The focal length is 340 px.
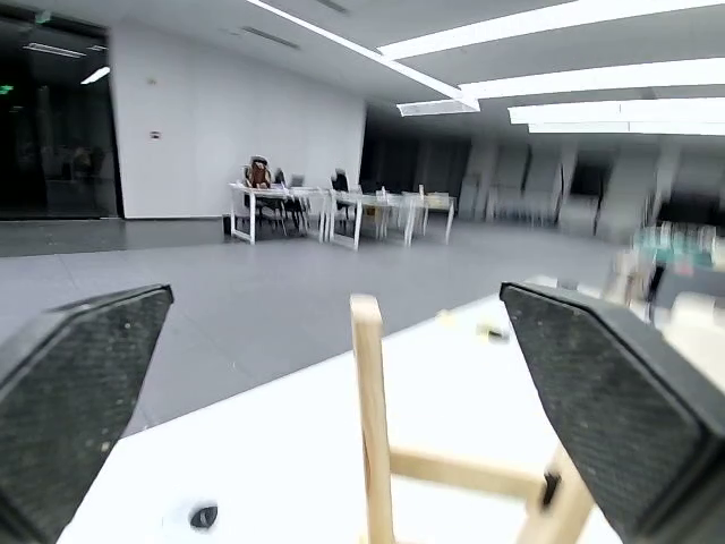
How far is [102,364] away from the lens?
3.13 inches

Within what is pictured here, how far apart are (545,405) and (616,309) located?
0.100ft

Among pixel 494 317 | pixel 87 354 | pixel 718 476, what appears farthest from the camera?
pixel 494 317

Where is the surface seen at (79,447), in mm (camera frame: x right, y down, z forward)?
(-61, 35, 75)

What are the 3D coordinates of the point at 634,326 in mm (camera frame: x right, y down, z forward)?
(57, 9, 70)

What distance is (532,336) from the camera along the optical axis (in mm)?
93

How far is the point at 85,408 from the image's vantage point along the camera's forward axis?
0.075m

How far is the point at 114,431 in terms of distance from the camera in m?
0.084

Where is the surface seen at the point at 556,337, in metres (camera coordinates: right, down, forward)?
(0.048, 0.013, 0.083)

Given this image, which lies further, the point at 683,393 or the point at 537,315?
the point at 537,315

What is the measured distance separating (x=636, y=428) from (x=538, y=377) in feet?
0.084

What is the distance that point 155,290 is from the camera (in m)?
0.099

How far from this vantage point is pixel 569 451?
0.271 ft

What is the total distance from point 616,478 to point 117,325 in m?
0.117

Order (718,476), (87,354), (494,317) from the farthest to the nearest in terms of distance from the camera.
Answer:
(494,317), (87,354), (718,476)

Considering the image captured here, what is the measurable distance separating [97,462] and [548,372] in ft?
0.362

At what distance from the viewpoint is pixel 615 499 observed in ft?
0.235

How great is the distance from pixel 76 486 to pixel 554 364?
0.372 feet

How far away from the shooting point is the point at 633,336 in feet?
0.224

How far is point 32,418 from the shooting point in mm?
64

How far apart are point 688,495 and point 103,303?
0.406ft

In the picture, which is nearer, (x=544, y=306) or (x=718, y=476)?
(x=718, y=476)
